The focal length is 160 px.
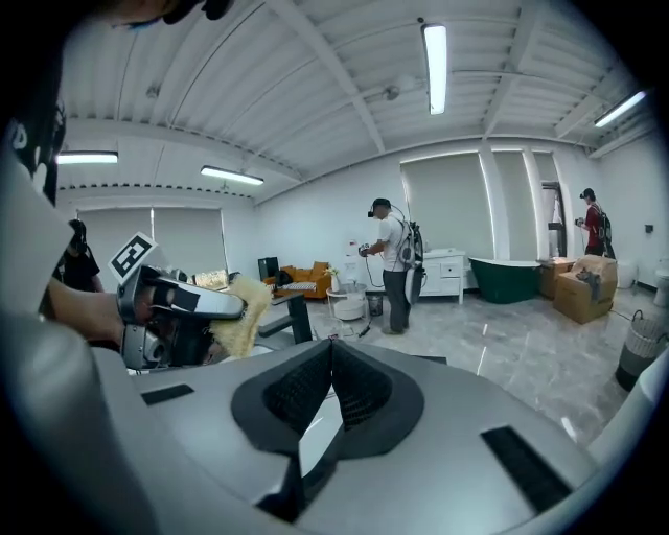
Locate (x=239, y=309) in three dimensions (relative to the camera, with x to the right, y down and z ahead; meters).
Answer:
(-0.107, 0.052, 0.160)

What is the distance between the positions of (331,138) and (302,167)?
42.43 inches

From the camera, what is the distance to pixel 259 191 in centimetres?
392.0

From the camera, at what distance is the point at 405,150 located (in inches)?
96.98

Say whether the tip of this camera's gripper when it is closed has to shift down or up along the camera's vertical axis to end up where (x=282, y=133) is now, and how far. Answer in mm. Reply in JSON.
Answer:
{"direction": "up", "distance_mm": 2005}

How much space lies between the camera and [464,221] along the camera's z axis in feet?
7.455

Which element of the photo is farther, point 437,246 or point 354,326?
point 437,246

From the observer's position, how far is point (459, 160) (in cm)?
211.5

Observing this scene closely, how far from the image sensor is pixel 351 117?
5.744 ft

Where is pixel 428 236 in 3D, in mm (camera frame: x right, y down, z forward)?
(1691, -492, 2595)

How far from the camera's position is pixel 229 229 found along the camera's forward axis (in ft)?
12.402

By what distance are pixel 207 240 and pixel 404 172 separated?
4741mm

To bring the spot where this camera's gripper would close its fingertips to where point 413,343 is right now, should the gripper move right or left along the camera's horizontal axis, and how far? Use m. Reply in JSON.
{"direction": "right", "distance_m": 0.814}

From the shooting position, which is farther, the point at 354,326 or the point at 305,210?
the point at 305,210

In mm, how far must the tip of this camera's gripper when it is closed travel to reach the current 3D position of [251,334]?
100

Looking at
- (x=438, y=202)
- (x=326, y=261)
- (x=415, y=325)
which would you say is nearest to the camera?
(x=415, y=325)

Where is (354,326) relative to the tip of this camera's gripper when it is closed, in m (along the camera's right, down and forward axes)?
(0.279, 0.786, 1.912)

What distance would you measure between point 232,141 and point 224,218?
245.5 centimetres

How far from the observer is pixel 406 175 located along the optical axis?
8.541 feet

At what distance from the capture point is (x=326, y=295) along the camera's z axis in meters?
3.148

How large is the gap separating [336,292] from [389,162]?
8.478 ft

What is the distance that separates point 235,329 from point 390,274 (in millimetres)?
1565

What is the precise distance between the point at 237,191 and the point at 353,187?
300.6 centimetres

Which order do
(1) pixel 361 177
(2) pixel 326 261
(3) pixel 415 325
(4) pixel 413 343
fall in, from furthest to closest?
(2) pixel 326 261, (1) pixel 361 177, (3) pixel 415 325, (4) pixel 413 343

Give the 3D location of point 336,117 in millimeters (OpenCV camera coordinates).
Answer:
(22, -2038, 1731)

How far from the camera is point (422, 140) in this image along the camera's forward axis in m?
2.087

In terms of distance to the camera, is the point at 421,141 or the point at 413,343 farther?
the point at 421,141
